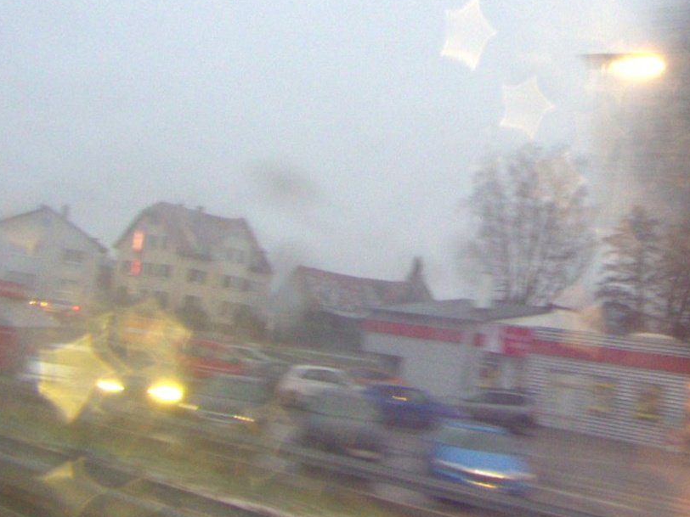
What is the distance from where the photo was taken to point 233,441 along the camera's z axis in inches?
768

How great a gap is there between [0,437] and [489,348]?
97.2ft

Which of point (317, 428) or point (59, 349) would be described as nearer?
point (317, 428)

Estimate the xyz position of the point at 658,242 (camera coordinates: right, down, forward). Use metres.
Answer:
(1.93, -0.10, 4.95)

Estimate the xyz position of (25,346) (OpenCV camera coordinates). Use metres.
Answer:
(-9.28, 2.60, 26.74)

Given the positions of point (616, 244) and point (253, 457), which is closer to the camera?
point (616, 244)

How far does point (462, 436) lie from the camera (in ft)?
52.7

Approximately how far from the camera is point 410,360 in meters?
47.6

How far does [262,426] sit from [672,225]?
15.6 m

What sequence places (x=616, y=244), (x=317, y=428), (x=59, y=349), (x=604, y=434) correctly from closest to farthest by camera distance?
1. (x=616, y=244)
2. (x=317, y=428)
3. (x=59, y=349)
4. (x=604, y=434)

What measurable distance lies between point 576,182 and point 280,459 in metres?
12.5

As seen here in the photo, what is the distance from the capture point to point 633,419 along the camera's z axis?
3621cm

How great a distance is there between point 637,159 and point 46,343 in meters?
26.2

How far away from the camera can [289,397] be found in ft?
104

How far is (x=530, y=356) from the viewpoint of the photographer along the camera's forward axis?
140 feet

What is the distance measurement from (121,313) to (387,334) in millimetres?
16073

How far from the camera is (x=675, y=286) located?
4899mm

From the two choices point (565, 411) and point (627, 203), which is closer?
point (627, 203)

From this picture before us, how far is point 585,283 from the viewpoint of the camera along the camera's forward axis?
45.9 ft

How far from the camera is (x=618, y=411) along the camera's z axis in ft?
121

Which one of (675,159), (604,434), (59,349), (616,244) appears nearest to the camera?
(675,159)

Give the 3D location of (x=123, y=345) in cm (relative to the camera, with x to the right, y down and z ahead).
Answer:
(-1219, 481, 4973)

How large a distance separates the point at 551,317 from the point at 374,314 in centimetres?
1109
